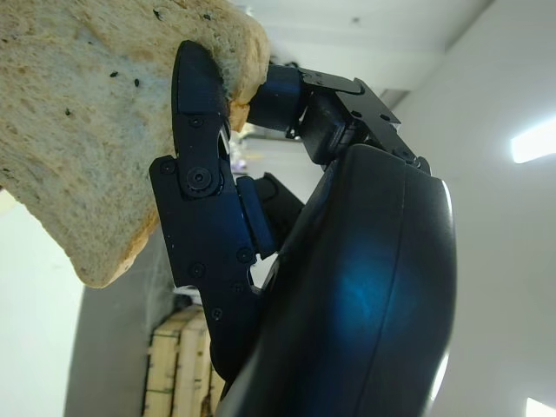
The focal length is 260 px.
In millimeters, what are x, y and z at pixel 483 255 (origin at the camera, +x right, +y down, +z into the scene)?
(1467, 350, 1789)

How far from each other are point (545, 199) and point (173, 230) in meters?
2.050

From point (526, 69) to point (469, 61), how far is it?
52.9cm

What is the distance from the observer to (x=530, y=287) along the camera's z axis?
146.8cm

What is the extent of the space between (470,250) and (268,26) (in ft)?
7.756

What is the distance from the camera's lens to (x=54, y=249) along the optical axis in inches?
17.19

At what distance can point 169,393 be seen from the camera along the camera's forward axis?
2.655 metres

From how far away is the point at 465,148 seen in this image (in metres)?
2.005

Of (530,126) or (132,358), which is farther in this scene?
(132,358)

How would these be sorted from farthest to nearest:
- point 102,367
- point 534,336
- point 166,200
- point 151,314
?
point 151,314 → point 102,367 → point 534,336 → point 166,200

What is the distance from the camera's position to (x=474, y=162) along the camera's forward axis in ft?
6.278

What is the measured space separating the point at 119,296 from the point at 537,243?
2.815 m

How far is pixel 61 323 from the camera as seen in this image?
0.462m

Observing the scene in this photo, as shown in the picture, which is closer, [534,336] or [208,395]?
[534,336]

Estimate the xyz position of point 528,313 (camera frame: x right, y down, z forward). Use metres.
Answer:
(1.488, 0.624, 1.466)

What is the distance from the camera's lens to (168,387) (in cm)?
266.0

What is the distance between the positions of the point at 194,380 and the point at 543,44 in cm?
378.6

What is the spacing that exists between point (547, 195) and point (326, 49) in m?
1.948

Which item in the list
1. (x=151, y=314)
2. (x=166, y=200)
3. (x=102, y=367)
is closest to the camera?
(x=166, y=200)

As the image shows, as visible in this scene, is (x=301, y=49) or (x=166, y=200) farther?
(x=301, y=49)

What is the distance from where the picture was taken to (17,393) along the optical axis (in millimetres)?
368

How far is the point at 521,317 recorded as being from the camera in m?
1.502

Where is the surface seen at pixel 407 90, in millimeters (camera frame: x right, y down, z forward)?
(1433, -1202, 2744)
